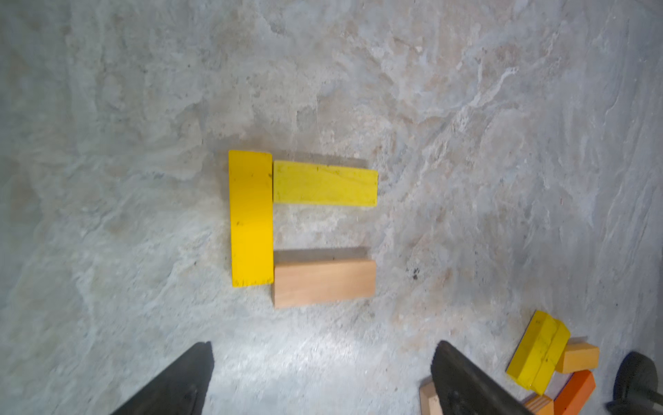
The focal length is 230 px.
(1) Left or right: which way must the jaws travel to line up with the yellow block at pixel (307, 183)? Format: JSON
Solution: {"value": "left"}
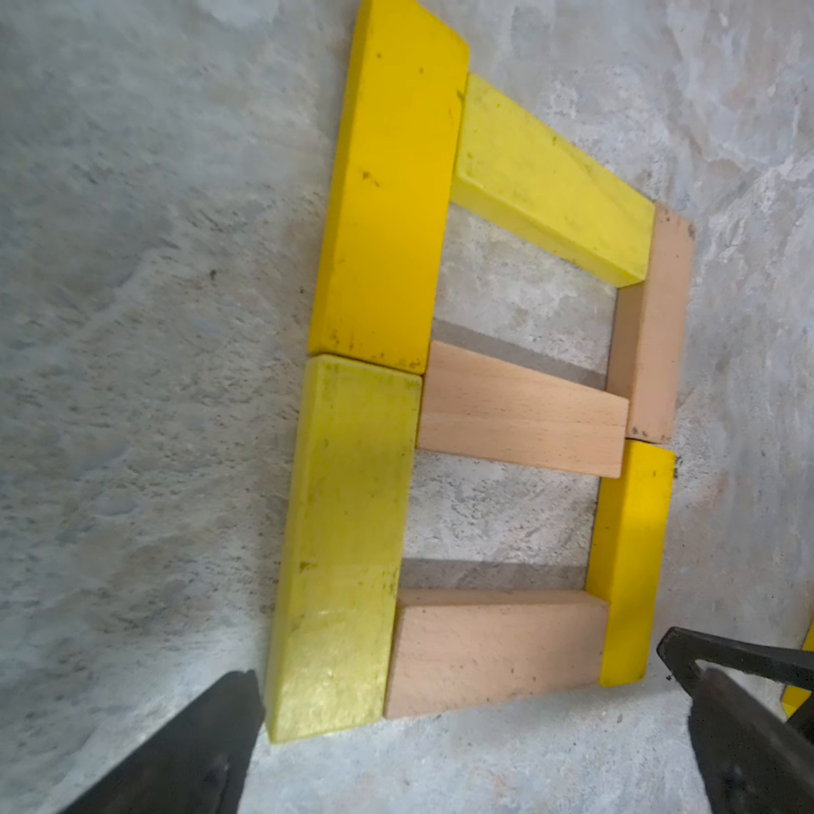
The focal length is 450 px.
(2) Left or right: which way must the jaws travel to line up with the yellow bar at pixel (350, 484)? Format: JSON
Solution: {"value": "left"}
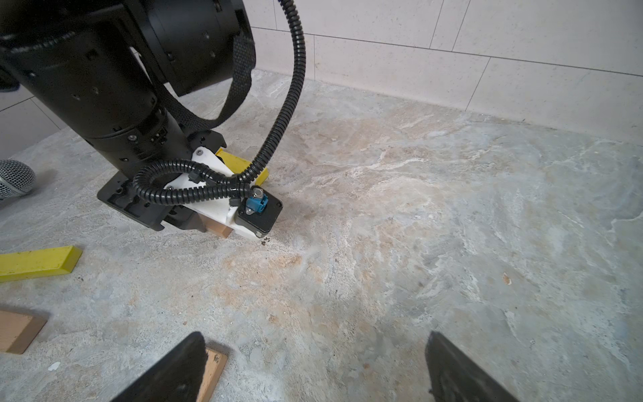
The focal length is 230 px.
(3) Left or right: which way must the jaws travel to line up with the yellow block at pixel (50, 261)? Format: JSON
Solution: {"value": "left"}
